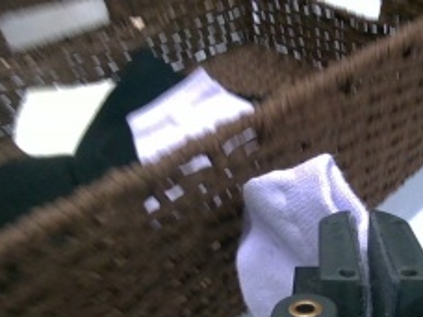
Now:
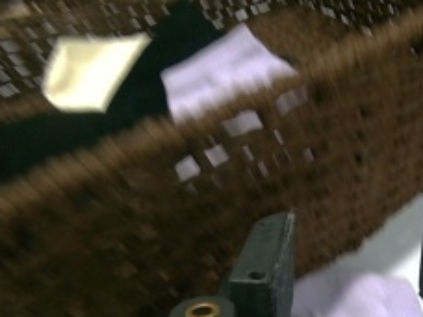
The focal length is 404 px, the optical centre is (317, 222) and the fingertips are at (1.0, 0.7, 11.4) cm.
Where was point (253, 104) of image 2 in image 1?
[201, 149]
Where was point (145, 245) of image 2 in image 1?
[118, 273]
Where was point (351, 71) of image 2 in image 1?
[285, 113]
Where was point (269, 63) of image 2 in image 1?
[226, 103]
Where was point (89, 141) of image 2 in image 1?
[66, 191]
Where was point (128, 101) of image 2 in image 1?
[97, 143]
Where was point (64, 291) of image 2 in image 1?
out of view
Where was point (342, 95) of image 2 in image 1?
[281, 134]
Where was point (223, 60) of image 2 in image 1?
[184, 101]
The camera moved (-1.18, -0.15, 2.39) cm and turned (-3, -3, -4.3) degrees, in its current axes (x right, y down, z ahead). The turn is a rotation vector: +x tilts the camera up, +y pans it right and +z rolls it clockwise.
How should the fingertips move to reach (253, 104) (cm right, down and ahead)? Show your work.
Match in image 1: (201, 149)
Lens distortion: small
Without the rotation = (201, 149) rotated by (3, 3, 4.3) degrees = (229, 120)
Shift in x = 229 - 253 = -24 px
Pixels from centre = 229 - 317 = -88 px
Depth = (focal length * move right - pixels from centre * move ahead) / shift = (404 * (-1.18) - (-88) * 2.39) / (-24) = (-476.72 - (-210.32)) / (-24) = -266.4 / (-24) = 11.1 cm
Right of the camera = (x - centre x) * depth / focal length = (253 - 317) * 11.1 / 404 = -1.8 cm
Down from the camera = (y - centre y) * depth / focal length = (104 - 222) * 11.1 / 404 = -3.2 cm
Offset = (right, down, depth) - fingertips = (-1.8, -3.2, 11.1) - (1.0, 0.7, 11.4) = (-2.8, -3.9, -0.3) cm
Between the fingers? no
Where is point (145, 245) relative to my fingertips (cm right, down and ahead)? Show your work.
Match in image 1: (118, 273)
Lens distortion: small
Without the rotation = (118, 273) rotated by (3, 3, 4.3) degrees = (142, 237)
Shift in y = 237 - 245 = -8 px, too small to triangulate
Depth: about 11.9 cm
Right of the camera = (x - centre x) * depth / focal length = (145 - 317) * 11.9 / 404 = -5.1 cm
Down from the camera = (y - centre y) * depth / focal length = (245 - 222) * 11.9 / 404 = 0.7 cm
Offset = (right, down, depth) - fingertips = (-5.1, 0.7, 11.9) - (1.0, 0.7, 11.4) = (-6.1, 0.0, 0.5) cm
Between the fingers? no
